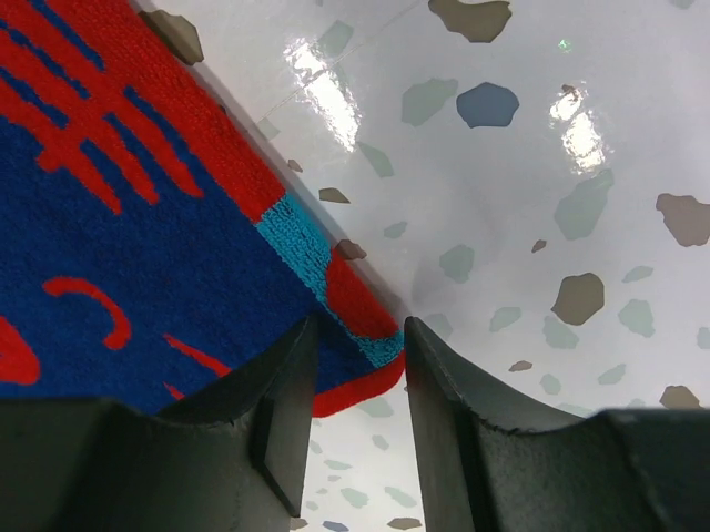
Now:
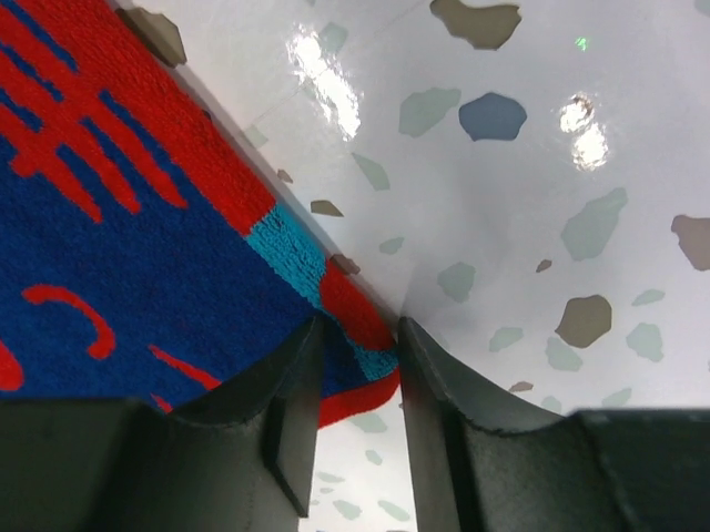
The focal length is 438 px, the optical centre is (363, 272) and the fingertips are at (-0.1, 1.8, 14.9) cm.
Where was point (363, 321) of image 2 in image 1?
[367, 310]
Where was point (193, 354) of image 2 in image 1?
[205, 343]
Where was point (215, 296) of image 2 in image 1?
[226, 285]
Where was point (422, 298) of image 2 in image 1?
[424, 280]
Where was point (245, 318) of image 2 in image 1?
[253, 308]
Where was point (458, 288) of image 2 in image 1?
[459, 270]
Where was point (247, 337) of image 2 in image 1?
[255, 328]
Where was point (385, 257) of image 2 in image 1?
[389, 241]
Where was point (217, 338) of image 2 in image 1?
[227, 328]
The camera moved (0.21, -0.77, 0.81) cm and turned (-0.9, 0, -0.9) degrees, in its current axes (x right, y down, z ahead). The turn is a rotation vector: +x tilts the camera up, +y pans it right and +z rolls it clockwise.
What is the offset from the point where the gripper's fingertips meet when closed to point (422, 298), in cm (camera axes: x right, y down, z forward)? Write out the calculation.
Same point in image 1: (424, 280)
Lens distortion: small
Corrected for the turn = (424, 280) rotated by (0.9, 0, 0.9) degrees = (424, 274)
Parallax in y = 274 − 298 = -24 px
Pixels from centre = 274 − 272 = 2 px
Depth = (focal length × move down − pixels from centre × move ahead) / parallax = (438 × (-0.77) − 2 × 0.81) / (-24) = (-337.26 − 1.62) / (-24) = -338.88 / (-24) = 14.1 cm
Right of the camera = (x − centre x) × depth / focal length = (422 − 363) × 14.1 / 438 = 1.9 cm
Down from the camera = (y − centre y) × depth / focal length = (298 − 272) × 14.1 / 438 = 0.8 cm
From the fingertips = (right, down, depth) − fingertips = (1.9, 0.8, 14.1) − (-0.1, 1.8, 14.9) = (2.0, -1.0, -0.8) cm
Between the fingers? maybe
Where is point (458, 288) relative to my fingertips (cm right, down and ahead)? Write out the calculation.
Same point in image 1: (459, 270)
Lens distortion: small
Corrected for the turn = (459, 270) rotated by (0.9, 0, 0.9) degrees = (459, 265)
Parallax in y = 265 − 288 = -23 px
Pixels from centre = 265 − 272 = -7 px
Depth = (focal length × move down − pixels from centre × move ahead) / parallax = (438 × (-0.77) − (-7) × 0.81) / (-23) = (-337.26 − (-5.67)) / (-23) = -331.59 / (-23) = 14.4 cm
Right of the camera = (x − centre x) × depth / focal length = (458 − 363) × 14.4 / 438 = 3.1 cm
Down from the camera = (y − centre y) × depth / focal length = (288 − 272) × 14.4 / 438 = 0.5 cm
From the fingertips = (right, down, depth) − fingertips = (3.1, 0.5, 14.4) − (-0.1, 1.8, 14.9) = (3.2, -1.3, -0.5) cm
Between the fingers? maybe
